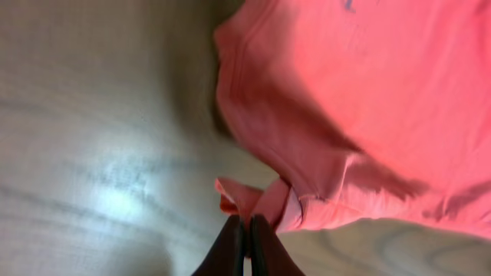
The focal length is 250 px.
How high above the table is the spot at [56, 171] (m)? 0.000
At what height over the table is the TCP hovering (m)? 0.134
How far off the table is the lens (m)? 0.218
